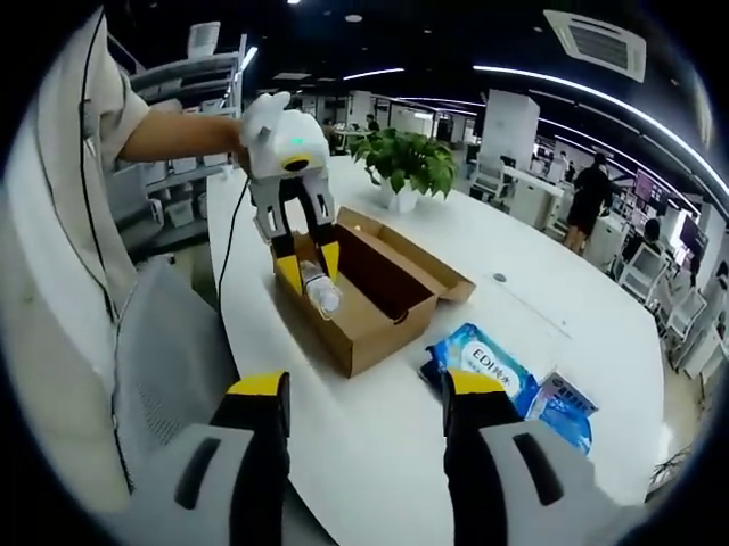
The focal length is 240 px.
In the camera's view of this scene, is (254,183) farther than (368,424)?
No

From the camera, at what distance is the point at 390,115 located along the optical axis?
5.689 m

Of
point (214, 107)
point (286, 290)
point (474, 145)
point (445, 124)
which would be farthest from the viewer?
point (445, 124)

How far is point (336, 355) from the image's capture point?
1.041 feet

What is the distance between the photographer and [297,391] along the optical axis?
289 millimetres

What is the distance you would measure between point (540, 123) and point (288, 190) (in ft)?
23.482

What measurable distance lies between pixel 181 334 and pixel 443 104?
7.010 metres

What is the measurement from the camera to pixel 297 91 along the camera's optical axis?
5149mm

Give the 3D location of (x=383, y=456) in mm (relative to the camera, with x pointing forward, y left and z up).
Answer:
(222, -21, -226)

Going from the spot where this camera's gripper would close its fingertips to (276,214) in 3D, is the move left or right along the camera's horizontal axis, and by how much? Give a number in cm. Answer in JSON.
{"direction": "left", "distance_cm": 10.2}

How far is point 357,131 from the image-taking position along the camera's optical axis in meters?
5.650

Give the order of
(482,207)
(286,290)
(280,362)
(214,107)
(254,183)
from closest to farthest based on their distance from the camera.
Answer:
1. (254,183)
2. (280,362)
3. (286,290)
4. (482,207)
5. (214,107)

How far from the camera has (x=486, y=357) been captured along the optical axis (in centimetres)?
30.8

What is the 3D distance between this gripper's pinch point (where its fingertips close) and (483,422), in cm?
7.4

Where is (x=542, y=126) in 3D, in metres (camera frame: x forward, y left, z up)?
(4.149, -4.647, 3.727)

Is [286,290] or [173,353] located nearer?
[173,353]

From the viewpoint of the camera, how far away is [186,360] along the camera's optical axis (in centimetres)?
24.0

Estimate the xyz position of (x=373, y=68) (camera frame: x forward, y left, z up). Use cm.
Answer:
(432.2, -18.4, 486.5)

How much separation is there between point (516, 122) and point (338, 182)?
5.228 meters

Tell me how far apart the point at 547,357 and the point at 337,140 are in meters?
6.398

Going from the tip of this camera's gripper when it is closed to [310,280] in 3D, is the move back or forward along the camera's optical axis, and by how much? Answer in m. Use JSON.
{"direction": "forward", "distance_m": 0.116}

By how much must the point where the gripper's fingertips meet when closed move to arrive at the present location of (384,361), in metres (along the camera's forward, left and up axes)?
(0.218, -0.018, -0.085)

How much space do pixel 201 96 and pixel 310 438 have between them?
4503mm

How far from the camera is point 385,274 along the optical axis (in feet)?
1.395

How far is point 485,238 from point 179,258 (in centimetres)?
242.7

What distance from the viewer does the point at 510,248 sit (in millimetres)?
695
